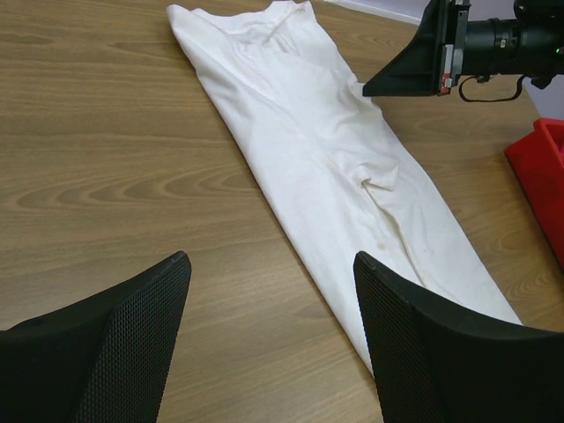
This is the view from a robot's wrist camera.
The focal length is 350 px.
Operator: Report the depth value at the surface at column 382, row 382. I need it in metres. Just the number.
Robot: 0.109
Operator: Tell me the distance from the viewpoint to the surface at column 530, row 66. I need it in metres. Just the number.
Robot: 0.371
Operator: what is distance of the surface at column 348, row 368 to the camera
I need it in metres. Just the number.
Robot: 0.337
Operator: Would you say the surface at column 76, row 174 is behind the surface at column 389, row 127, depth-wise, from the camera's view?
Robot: No
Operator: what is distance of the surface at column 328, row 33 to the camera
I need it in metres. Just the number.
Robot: 0.530
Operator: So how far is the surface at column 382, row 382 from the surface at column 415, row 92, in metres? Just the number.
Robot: 0.371
